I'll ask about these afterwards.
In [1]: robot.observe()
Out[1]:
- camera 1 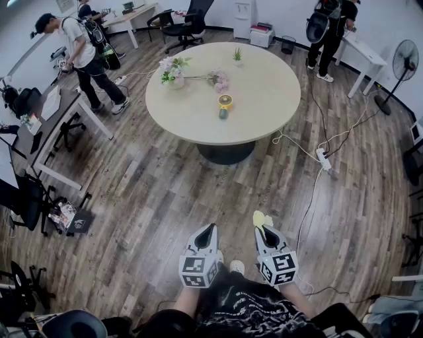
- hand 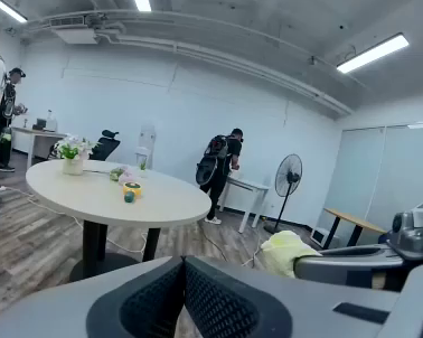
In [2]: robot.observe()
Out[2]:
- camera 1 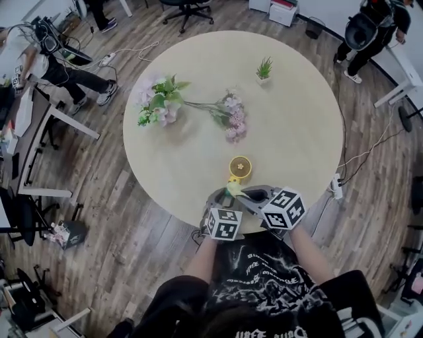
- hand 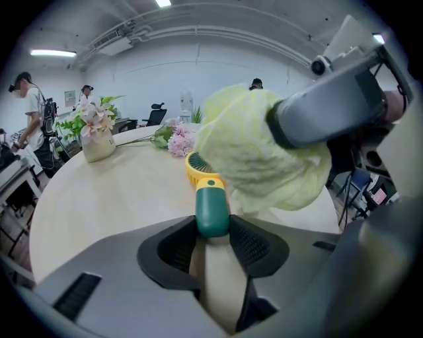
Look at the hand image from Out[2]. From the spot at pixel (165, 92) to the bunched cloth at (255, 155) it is three hundred twenty-two centimetres.
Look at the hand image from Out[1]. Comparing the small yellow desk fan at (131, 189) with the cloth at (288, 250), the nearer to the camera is the cloth.
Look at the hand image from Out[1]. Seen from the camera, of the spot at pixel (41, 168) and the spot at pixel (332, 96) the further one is the spot at pixel (332, 96).
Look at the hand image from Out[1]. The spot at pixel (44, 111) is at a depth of two hundred eighty-three centimetres.
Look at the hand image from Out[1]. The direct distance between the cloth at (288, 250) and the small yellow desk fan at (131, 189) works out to sixty-three centimetres.
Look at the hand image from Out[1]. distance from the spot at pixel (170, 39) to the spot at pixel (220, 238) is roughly three hundred fifty-five centimetres
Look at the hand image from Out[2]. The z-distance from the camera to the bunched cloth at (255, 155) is six centimetres.
